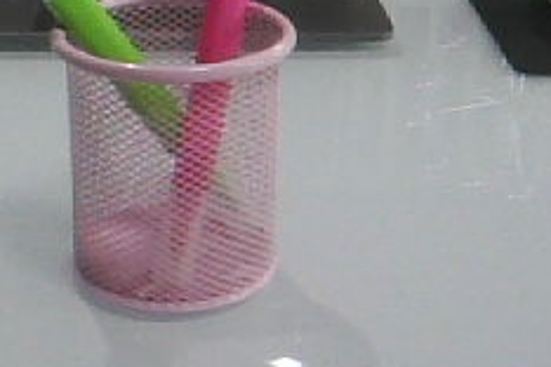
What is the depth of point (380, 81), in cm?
65.5
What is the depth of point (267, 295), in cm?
44.8
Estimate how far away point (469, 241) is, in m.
0.484
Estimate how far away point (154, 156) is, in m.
0.404
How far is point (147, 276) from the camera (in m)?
0.425
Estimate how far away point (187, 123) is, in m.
0.399
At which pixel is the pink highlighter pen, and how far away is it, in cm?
(227, 17), 44.4 cm
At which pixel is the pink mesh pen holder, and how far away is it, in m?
(175, 170), 0.407 m
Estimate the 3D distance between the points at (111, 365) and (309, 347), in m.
0.072
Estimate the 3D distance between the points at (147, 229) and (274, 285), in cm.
6.4
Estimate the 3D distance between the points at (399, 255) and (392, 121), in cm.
14.2
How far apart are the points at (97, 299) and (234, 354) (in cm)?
5.9
